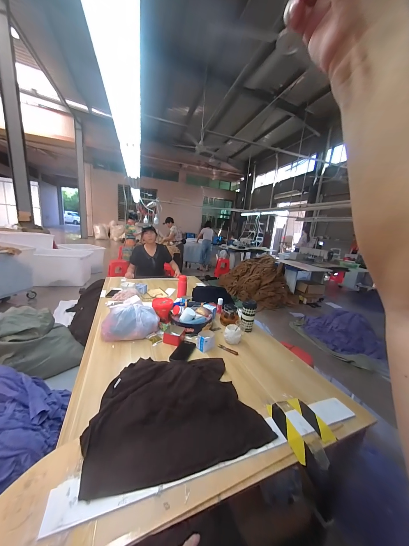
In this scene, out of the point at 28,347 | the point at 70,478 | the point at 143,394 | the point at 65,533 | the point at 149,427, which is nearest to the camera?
the point at 65,533

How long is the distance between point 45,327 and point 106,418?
4.975 feet

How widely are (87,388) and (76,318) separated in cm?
196.9

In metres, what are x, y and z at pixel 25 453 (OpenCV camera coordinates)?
(-0.795, 0.803, 0.869)

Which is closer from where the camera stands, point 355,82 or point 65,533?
point 355,82

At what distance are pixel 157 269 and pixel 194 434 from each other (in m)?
2.133

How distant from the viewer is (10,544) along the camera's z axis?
36.3cm

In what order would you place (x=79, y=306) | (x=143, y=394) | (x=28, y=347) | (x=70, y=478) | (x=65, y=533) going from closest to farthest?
(x=65, y=533), (x=70, y=478), (x=143, y=394), (x=28, y=347), (x=79, y=306)

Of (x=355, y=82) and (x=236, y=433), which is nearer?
(x=355, y=82)

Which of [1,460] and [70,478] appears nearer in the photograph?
[70,478]

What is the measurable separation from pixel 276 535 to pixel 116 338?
1.150 m

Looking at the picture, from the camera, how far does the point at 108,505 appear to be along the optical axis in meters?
0.423

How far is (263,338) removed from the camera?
118.1cm

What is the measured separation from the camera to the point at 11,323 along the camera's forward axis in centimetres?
148.5

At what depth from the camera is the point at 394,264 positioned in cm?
15.5

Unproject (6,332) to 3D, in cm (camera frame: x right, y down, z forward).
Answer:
(-145.0, 43.5, 143.3)

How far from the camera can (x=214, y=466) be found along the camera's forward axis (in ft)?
1.673

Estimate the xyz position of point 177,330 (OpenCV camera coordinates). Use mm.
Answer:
(-154, 331, 1117)

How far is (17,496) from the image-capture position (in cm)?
42.3

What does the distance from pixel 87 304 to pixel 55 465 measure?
2.105 meters

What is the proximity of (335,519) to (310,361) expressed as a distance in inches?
32.51

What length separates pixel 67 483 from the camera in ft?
1.486

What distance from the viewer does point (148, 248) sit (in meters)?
2.469
